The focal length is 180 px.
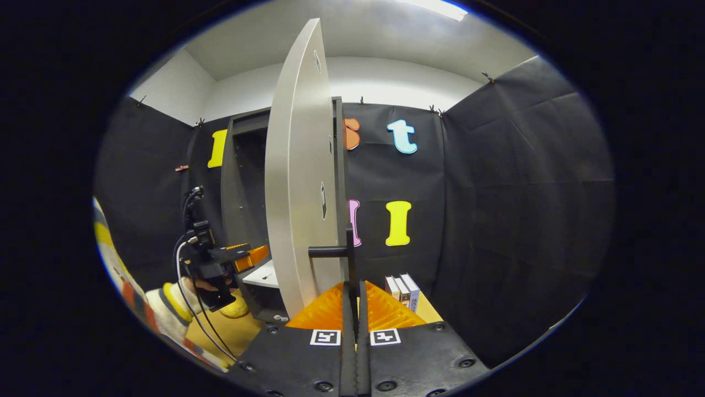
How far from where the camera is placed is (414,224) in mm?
607

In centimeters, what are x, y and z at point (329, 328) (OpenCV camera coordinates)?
(-1.1, 6.6, 6.3)

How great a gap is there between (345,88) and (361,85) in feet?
0.25

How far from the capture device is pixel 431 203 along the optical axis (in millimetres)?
607

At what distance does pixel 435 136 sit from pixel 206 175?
0.99m

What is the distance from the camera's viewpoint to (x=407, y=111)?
59.2 cm

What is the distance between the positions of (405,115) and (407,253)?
1.950ft

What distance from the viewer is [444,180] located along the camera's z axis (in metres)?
0.61

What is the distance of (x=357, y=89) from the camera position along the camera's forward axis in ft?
2.11

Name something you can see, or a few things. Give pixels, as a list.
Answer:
- door (301, 182)
- striped sleeve (164, 301)

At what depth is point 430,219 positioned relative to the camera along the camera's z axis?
23.97 inches

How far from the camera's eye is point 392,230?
604 millimetres

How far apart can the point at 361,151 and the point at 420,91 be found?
52.6 cm

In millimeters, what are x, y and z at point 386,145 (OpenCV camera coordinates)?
(117, -229, 592)

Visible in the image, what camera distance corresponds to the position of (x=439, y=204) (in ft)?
2.00
